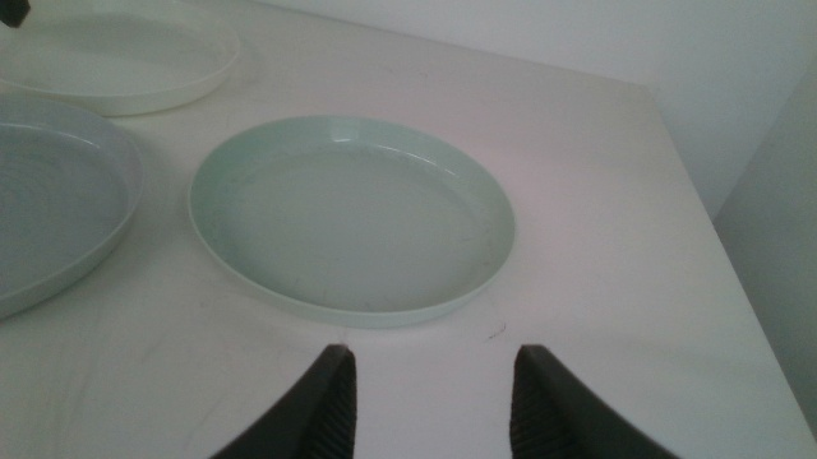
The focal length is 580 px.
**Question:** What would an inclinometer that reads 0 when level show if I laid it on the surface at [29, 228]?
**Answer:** ~1°

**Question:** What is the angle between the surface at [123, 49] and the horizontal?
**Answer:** ~0°

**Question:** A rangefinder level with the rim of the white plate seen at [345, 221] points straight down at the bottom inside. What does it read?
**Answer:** ~0.6 inches

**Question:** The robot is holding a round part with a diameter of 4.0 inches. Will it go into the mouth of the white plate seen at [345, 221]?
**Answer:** Yep

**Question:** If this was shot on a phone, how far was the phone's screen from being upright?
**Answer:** ~39°

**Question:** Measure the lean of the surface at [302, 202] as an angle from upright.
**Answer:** ~89°

